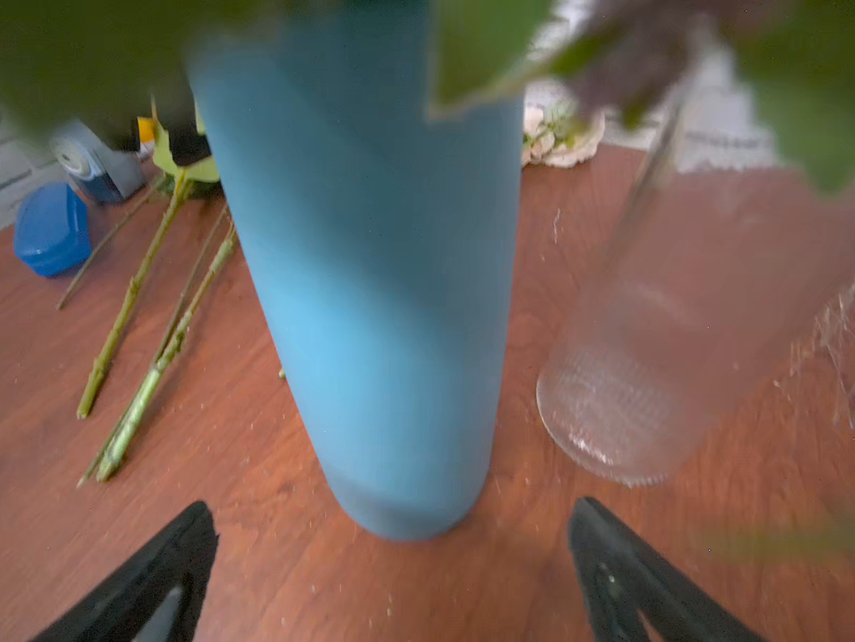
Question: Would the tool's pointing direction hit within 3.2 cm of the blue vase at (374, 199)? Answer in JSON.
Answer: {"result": false}

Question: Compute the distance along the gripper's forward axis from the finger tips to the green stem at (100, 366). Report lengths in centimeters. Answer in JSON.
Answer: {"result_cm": 18.7}

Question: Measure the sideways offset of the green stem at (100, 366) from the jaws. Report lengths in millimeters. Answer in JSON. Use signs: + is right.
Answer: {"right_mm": -235}

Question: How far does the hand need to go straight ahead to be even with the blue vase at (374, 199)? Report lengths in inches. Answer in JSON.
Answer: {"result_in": 0.7}

